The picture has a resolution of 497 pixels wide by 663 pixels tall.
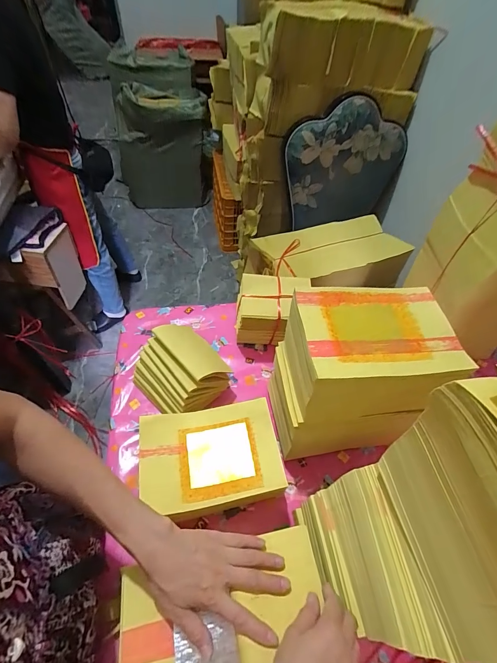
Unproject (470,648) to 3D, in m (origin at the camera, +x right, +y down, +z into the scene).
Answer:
(0.176, 0.251, 0.252)

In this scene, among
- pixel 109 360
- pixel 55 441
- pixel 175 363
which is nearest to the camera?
pixel 55 441

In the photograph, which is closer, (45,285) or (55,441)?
(55,441)

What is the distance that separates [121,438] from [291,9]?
109.7 centimetres

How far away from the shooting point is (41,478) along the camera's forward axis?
0.344 metres

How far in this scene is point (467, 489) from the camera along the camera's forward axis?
0.228 meters

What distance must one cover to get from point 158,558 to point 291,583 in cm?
16.8

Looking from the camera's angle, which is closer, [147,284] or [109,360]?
[109,360]

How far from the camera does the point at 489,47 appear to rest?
1.002m

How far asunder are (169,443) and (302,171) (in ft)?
3.215

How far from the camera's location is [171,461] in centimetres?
52.3

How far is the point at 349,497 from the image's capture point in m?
0.398

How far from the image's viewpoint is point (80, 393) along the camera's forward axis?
1440 mm

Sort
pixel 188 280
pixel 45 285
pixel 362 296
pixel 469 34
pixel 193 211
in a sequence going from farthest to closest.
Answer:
pixel 193 211
pixel 188 280
pixel 45 285
pixel 469 34
pixel 362 296

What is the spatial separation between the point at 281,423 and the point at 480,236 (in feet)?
1.728

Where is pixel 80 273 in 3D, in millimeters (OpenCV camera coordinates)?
(-730, -251, 1382)

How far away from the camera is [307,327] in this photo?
1.472 ft

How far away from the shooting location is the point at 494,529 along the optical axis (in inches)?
8.23

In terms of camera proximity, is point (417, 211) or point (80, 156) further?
point (417, 211)

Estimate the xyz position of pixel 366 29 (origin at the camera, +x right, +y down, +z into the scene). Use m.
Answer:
(0.322, -0.822, 0.868)

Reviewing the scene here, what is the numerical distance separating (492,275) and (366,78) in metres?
0.802

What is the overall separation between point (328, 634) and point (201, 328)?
0.611 meters

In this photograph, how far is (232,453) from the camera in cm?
54.0
